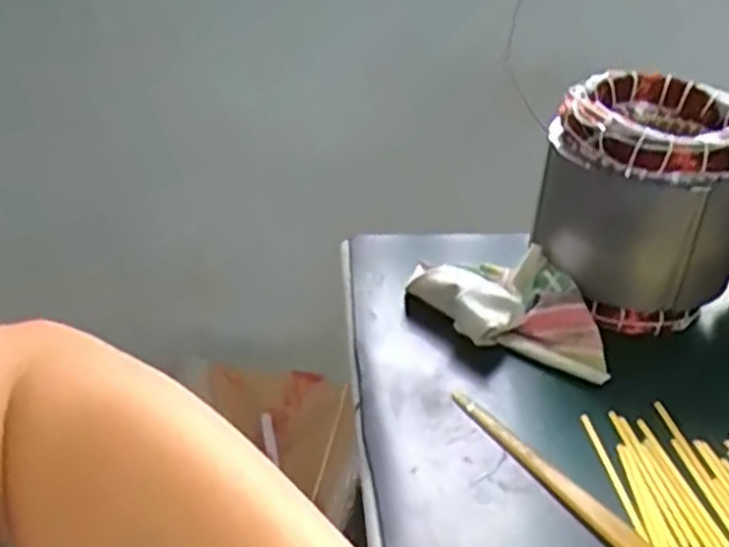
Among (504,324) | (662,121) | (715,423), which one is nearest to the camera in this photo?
(715,423)

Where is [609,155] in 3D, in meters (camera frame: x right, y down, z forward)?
(0.173, -0.083, 0.551)

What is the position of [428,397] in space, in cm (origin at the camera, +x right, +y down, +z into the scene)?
(4.5, 8.7, 54.1)

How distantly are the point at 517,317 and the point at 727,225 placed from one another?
16.2cm

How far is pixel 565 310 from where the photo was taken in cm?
58.0

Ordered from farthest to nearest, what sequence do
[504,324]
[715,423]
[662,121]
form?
[662,121]
[504,324]
[715,423]

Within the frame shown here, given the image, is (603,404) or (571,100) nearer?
(603,404)

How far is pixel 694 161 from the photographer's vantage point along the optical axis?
54.2 cm

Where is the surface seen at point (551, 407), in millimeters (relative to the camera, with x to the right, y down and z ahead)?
(129, 93, 540)

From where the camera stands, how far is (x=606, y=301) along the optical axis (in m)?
0.608

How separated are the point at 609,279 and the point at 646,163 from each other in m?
0.099

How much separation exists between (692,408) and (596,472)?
99 mm

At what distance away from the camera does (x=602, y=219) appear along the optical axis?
582 mm

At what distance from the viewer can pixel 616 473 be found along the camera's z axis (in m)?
0.483

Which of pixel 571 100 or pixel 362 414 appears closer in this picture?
pixel 362 414

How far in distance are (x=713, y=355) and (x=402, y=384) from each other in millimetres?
242

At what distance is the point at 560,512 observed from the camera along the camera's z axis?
45.5cm

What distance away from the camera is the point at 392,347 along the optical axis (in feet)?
1.921

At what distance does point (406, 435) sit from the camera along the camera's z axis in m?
0.512

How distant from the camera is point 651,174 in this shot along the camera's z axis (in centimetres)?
54.6

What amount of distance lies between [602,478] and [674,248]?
0.184 meters

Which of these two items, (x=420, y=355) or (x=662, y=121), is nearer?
(x=420, y=355)

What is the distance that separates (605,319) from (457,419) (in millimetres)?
161
